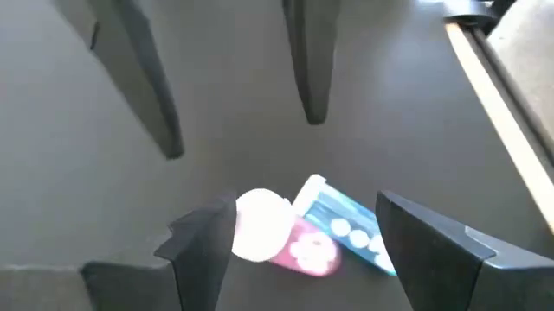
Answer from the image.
<question>I'm wondering how far the surface at (x=476, y=40) is from the surface at (x=422, y=38). I need it in centimeters. Number only.</question>
<answer>5.3</answer>
<question>please estimate depth for the surface at (x=457, y=129)
I need it in centimeters. Number only.</question>
<answer>20.6</answer>
<question>camera to the surface at (x=166, y=255) longer than camera to the surface at (x=422, y=38)? Return a boolean.</question>
<answer>False</answer>
<question>which one is more distant the surface at (x=428, y=101) or the surface at (x=116, y=32)</question>
<answer>surface at (x=428, y=101)</answer>
<question>Need to know the nearer one: the surface at (x=209, y=231) or the surface at (x=476, y=40).</question>
<answer>surface at (x=209, y=231)</answer>
